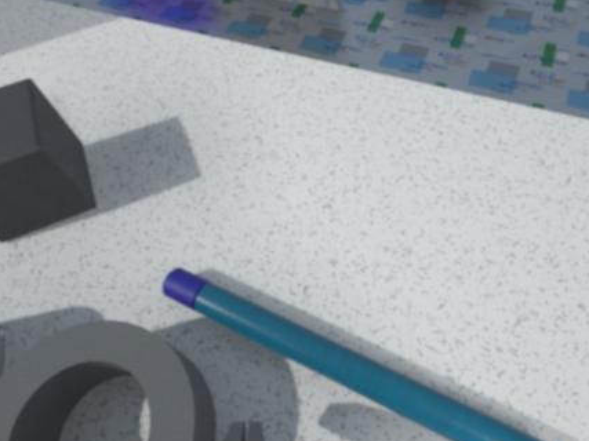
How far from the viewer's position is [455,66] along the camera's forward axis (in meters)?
1.526

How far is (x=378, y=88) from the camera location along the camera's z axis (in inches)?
6.51

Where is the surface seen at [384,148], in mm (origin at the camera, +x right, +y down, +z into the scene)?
(33, -26, 150)

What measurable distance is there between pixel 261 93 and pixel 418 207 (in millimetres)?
80

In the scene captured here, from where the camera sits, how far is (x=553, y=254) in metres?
0.123

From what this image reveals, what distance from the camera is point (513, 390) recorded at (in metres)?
0.104

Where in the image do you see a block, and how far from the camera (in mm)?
[6,161], 118 mm

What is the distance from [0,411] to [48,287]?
45 millimetres

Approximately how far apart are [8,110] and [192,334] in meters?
0.087

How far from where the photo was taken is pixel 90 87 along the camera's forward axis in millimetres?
180

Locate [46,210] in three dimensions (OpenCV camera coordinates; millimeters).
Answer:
(-81, -3, 138)

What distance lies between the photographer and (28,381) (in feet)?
0.323

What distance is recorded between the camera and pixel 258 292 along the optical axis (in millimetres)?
125

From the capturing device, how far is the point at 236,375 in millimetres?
113

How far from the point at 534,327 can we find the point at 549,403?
2.0 cm

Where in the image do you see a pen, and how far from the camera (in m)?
(385,386), 0.099 m
